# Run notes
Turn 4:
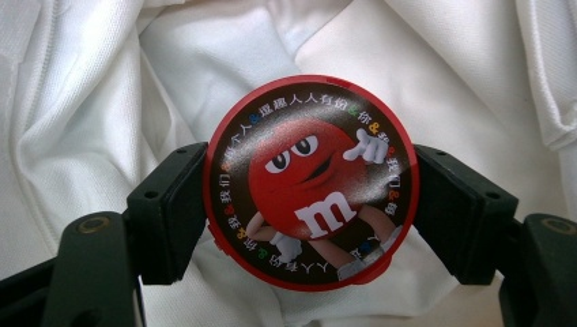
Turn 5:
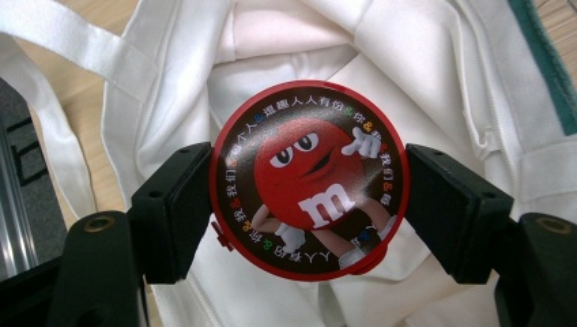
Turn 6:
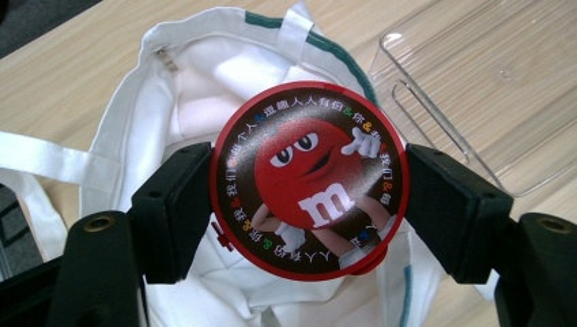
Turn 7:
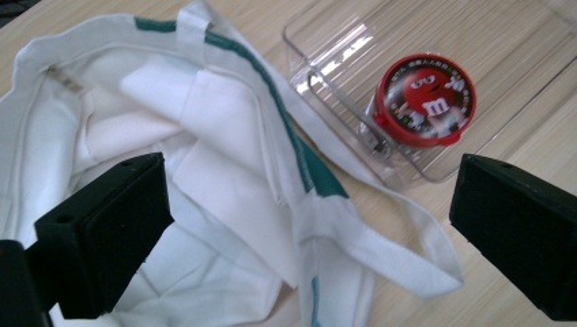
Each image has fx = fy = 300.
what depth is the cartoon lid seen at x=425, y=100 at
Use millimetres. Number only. 197
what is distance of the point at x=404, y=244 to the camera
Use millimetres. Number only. 254
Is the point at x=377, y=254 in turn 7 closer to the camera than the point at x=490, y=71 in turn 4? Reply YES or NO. NO.
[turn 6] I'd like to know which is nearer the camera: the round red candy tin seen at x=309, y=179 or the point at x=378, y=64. round red candy tin seen at x=309, y=179
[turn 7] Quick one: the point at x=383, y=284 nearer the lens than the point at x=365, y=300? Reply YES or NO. NO.
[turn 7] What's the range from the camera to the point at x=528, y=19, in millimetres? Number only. 295
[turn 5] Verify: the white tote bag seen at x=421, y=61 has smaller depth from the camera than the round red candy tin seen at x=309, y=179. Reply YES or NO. NO.
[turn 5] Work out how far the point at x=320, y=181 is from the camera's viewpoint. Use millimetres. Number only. 80
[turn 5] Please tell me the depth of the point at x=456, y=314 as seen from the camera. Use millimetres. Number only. 158
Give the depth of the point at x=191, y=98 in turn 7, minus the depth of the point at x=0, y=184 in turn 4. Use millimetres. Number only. 138
